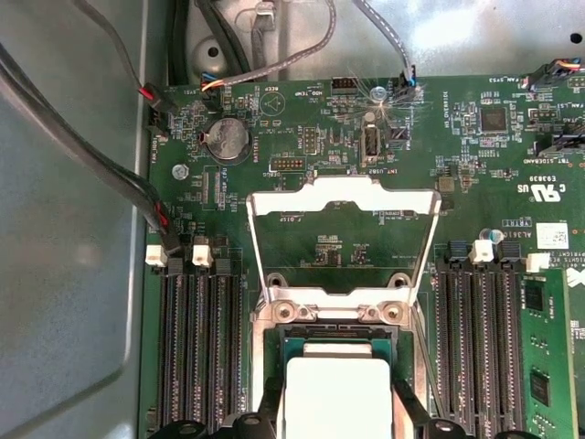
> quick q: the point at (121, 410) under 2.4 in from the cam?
No.
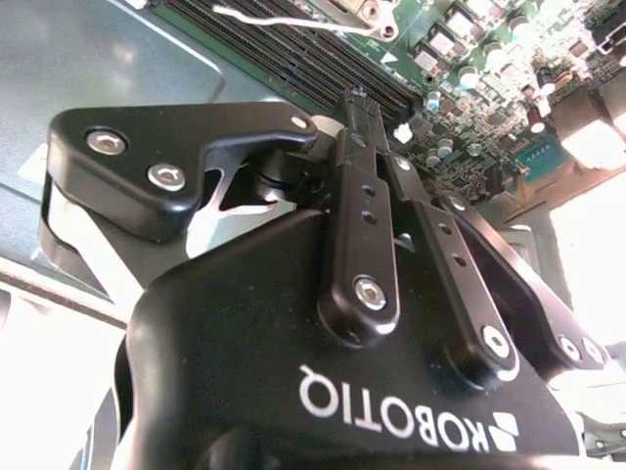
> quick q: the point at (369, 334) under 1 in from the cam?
No.
